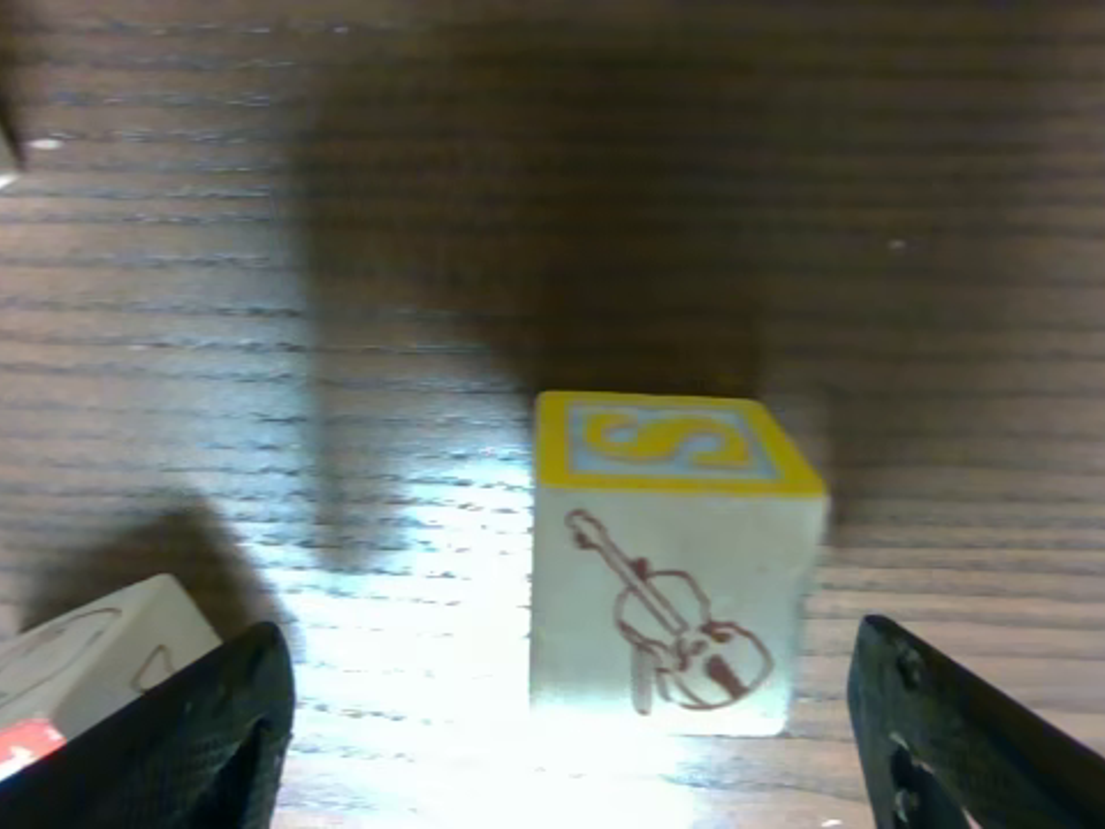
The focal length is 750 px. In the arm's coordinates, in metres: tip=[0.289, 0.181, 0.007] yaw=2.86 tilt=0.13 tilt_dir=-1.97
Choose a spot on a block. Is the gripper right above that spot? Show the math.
Block: at (680, 498)
Where the gripper would land: (555, 685)
Gap right in the picture ≈ 0.012 m
Gap up in the picture ≈ 0.031 m
Picture right, in the arm's axes = (cos(yaw), sin(yaw)) = (cos(2.86), sin(2.86)) = (-0.961, 0.278)
Picture up, in the arm's axes = (-sin(yaw), cos(yaw)) = (-0.278, -0.961)
Move = gap right × picture right + gap up × picture up = 0.012 × (-0.961, 0.278) + 0.031 × (-0.278, -0.961) = (-0.020, -0.026) m
New position = tip + move = (0.289, 0.181) + (-0.020, -0.026) = (0.269, 0.155) m
Distance to move = √((-0.020)² + (-0.026)²) = 0.033 m
Lined up (within 0.02 m)? 0.033 ≥ 0.02, so no
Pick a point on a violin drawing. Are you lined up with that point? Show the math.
Violin drawing: at (698, 659)
Where the gripper would land: (555, 685)
Gap right in the picture ≈ 0.015 m
Gap up in the picture ≈ 0.013 m
Picture right, in the arm's axes = (cos(yaw), sin(yaw)) = (cos(2.86), sin(2.86)) = (-0.961, 0.278)
Picture up, in the arm's axes = (-sin(yaw), cos(yaw)) = (-0.278, -0.961)
Move = gap right × picture right + gap up × picture up = 0.015 × (-0.961, 0.278) + 0.013 × (-0.278, -0.961) = (-0.018, -0.008) m
New position = tip + move = (0.289, 0.181) + (-0.018, -0.008) = (0.271, 0.173) m
Distance to move = √((-0.018)² + (-0.008)²) = 0.01970 m
Lined up (within 0.02 m)? 0.01970 < 0.02, so yes
